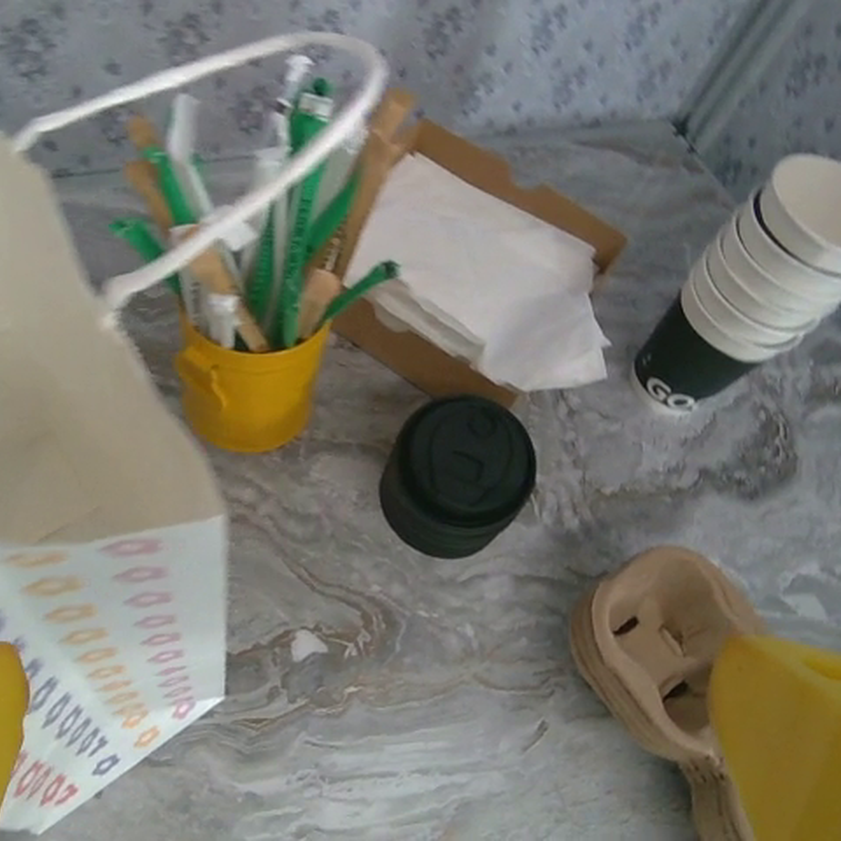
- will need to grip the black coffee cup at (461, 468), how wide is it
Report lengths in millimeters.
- Somewhere near 84 mm.
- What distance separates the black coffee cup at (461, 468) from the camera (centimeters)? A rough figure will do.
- About 41 cm from the camera.
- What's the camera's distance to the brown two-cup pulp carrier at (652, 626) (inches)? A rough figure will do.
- 17 in, roughly.
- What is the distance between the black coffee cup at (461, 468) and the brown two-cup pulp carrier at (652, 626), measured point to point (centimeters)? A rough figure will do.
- Just about 16 cm.
